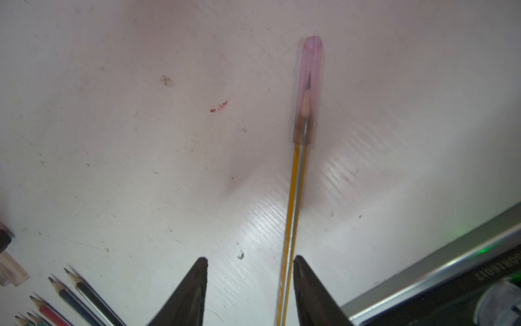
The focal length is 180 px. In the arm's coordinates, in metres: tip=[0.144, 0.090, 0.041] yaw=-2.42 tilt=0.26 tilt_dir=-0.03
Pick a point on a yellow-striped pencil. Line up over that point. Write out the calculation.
Yellow-striped pencil: pixel (293, 197)
Where the gripper would land: (263, 224)
Error right in the image ~ 0.020 m
Error up in the image ~ 0.021 m
Image right, in the arm's axes = (cos(yaw), sin(yaw)) = (cos(-2.42), sin(-2.42)) = (-0.751, -0.661)
Image up, in the arm's axes = (-sin(yaw), cos(yaw)) = (0.661, -0.751)
Move = error right * image right + error up * image up = 0.020 * (-0.751, -0.661) + 0.021 * (0.661, -0.751) = (-0.001, -0.029) m
Target = tip + move = (0.144, 0.090) + (-0.001, -0.029) = (0.143, 0.061) m
Distance to move = sqrt((-0.001)**2 + (-0.029)**2) = 0.029 m
Lined up to begin with (within 0.02 m)? 0.029 >= 0.02, so no
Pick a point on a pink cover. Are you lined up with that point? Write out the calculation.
Pink cover: pixel (308, 84)
Where the gripper would land: (263, 224)
Error right in the image ~ 0.024 m
Error up in the image ~ 0.086 m
Image right, in the arm's axes = (cos(yaw), sin(yaw)) = (cos(-2.42), sin(-2.42)) = (-0.751, -0.661)
Image up, in the arm's axes = (-sin(yaw), cos(yaw)) = (0.661, -0.751)
Move = error right * image right + error up * image up = 0.024 * (-0.751, -0.661) + 0.086 * (0.661, -0.751) = (0.039, -0.080) m
Target = tip + move = (0.144, 0.090) + (0.039, -0.080) = (0.183, 0.010) m
Distance to move = sqrt(0.039**2 + (-0.080)**2) = 0.089 m
Lined up (within 0.02 m)? 0.089 >= 0.02, so no
